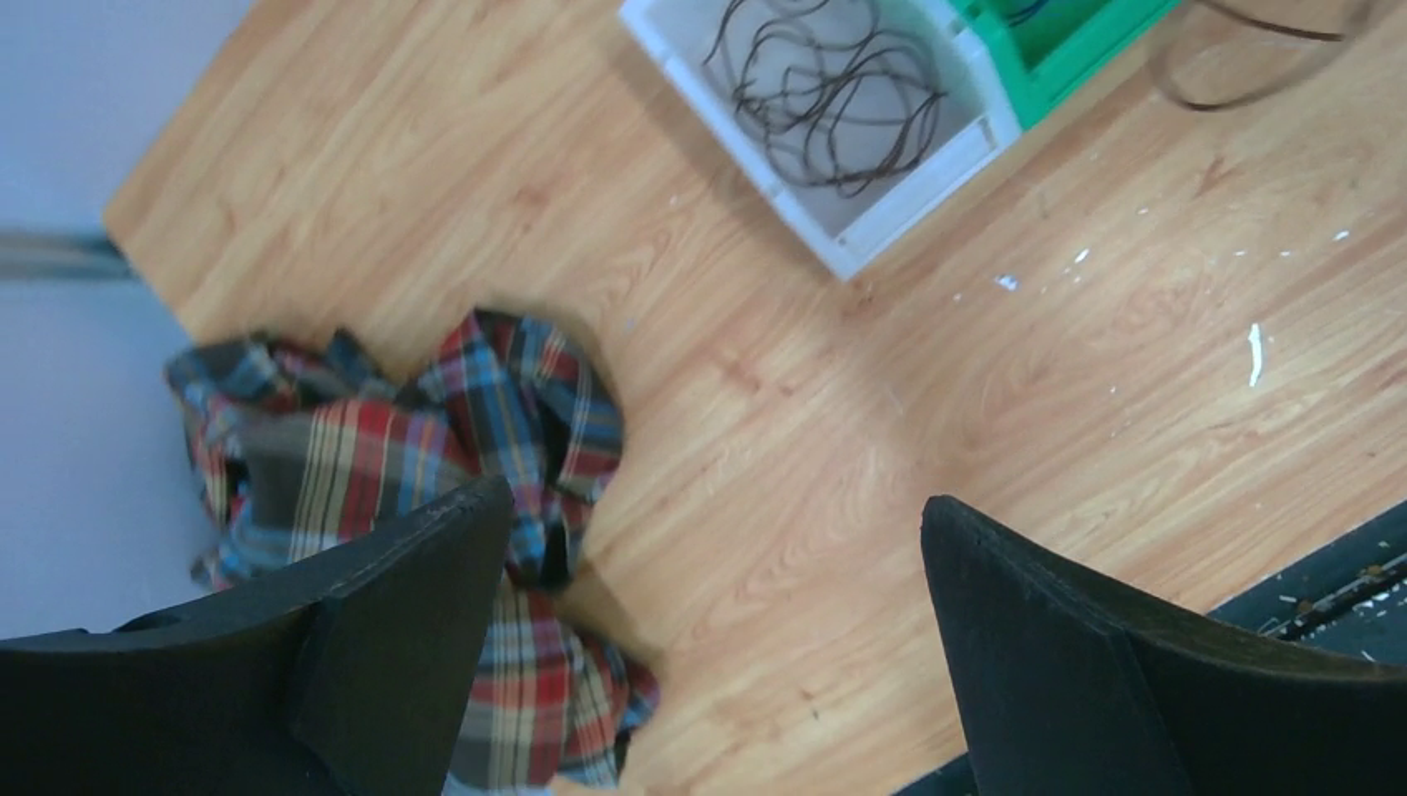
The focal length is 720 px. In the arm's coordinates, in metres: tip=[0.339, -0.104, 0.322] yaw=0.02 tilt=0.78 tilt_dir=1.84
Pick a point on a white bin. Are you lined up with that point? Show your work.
White bin: at (847, 228)
Going straight down, the gripper lands at: (838, 376)
Offset right in the image ≈ 0.006 m
Offset up in the image ≈ 0.085 m
Image right, in the arm's axes = (cos(yaw), sin(yaw)) = (cos(0.02), sin(0.02)) = (1.000, 0.020)
Image up, in the arm's axes = (-sin(yaw), cos(yaw)) = (-0.020, 1.000)
Move = offset right × image right + offset up × image up = 0.006 × (1.000, 0.020) + 0.085 × (-0.020, 1.000) = (0.004, 0.085) m
New position = tip + move = (0.339, -0.104) + (0.004, 0.085) = (0.343, -0.019) m
Length of the move = √(0.004² + 0.085²) = 0.085 m
Lined up (within 0.02 m)? 0.085 ≥ 0.02, so no
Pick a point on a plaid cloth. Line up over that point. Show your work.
Plaid cloth: at (329, 448)
Going straight down, the gripper lands at: (838, 376)
Offset right in the image ≈ -0.280 m
Offset up in the image ≈ -0.043 m
Image right, in the arm's axes = (cos(yaw), sin(yaw)) = (cos(0.02), sin(0.02)) = (1.000, 0.020)
Image up, in the arm's axes = (-sin(yaw), cos(yaw)) = (-0.020, 1.000)
Move = offset right × image right + offset up × image up = -0.280 × (1.000, 0.020) + (-0.043) × (-0.020, 1.000) = (-0.279, -0.049) m
New position = tip + move = (0.339, -0.104) + (-0.279, -0.049) = (0.060, -0.153) m
Length of the move = √((-0.279)² + (-0.049)²) = 0.283 m
Lined up already (within 0.02 m)? 0.283 ≥ 0.02, so no
